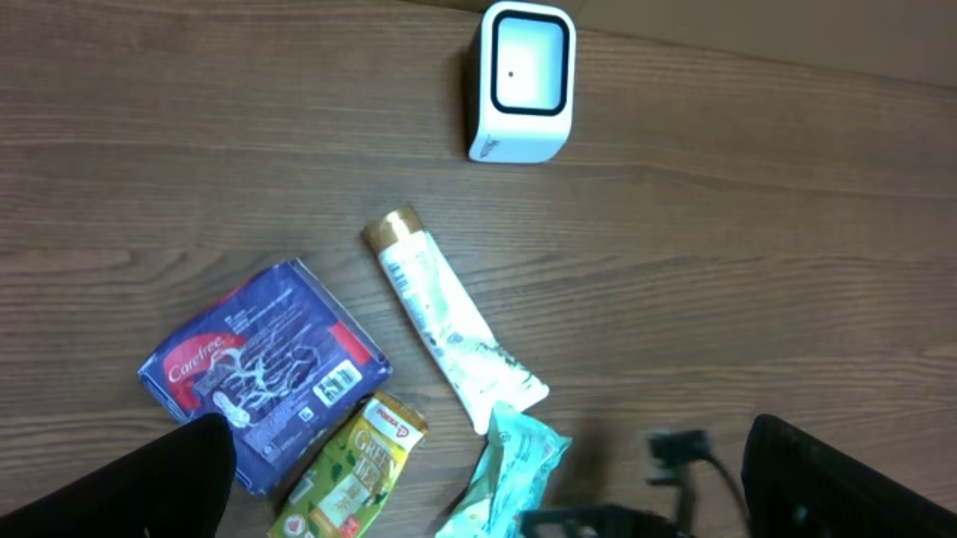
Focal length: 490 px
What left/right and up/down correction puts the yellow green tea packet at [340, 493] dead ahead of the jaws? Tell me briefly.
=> Shift it 10.5 centimetres to the left and 23.8 centimetres down.
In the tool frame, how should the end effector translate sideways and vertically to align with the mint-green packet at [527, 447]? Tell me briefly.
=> Go 4.0 centimetres to the right and 25.0 centimetres down.
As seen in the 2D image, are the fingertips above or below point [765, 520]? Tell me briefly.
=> The fingertips appear above point [765, 520] in the 2D image.
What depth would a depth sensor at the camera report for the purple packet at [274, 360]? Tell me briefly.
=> 34.9 centimetres, roughly.
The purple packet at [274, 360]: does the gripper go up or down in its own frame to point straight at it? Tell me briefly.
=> It's down in the gripper's frame.
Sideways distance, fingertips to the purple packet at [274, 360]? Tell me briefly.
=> It comes to 14.9 centimetres to the left.
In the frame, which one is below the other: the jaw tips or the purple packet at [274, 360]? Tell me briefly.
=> In the frame, the jaw tips are below the purple packet at [274, 360].
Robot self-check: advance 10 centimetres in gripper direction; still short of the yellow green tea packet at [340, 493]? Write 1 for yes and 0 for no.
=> 1
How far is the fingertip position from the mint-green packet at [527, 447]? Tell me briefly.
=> Estimated at 34.8 centimetres.
